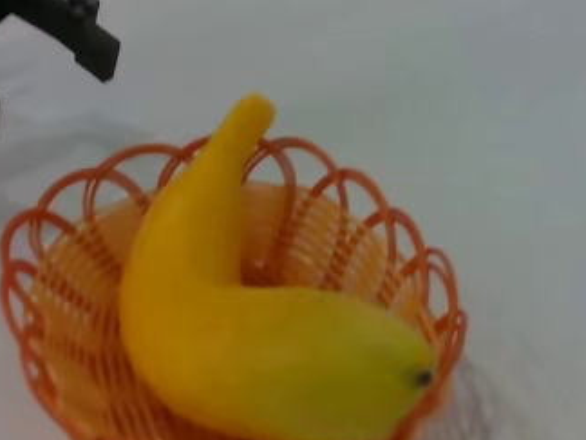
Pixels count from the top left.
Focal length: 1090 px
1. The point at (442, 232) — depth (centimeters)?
41.9 centimeters
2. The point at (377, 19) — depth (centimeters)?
64.2 centimeters
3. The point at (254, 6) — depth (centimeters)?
68.2 centimeters
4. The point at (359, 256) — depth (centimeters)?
35.3 centimeters
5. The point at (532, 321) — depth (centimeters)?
36.4 centimeters
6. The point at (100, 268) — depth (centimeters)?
37.5 centimeters
